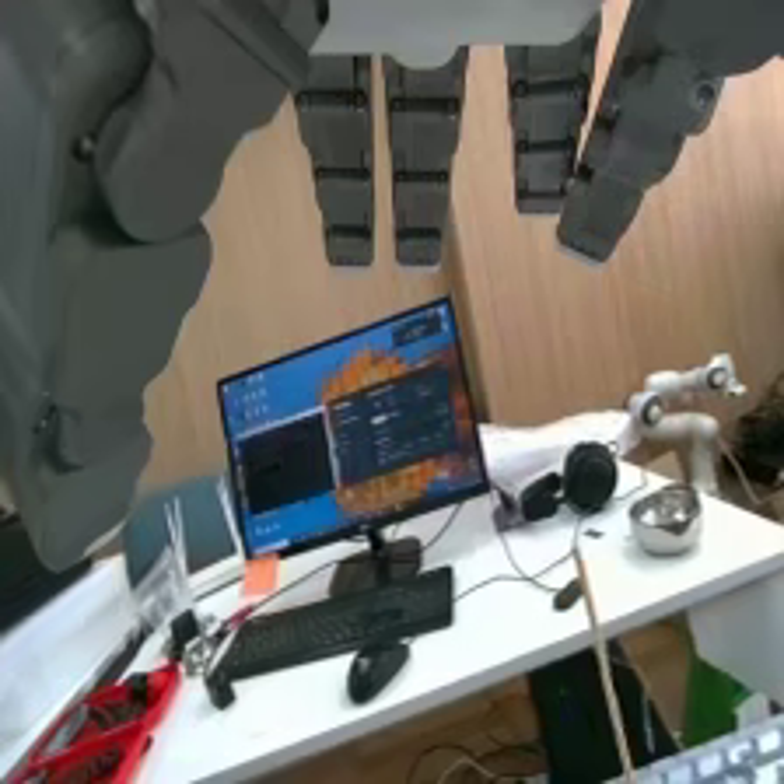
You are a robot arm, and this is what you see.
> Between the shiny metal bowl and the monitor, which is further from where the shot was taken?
monitor
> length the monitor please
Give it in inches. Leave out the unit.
21
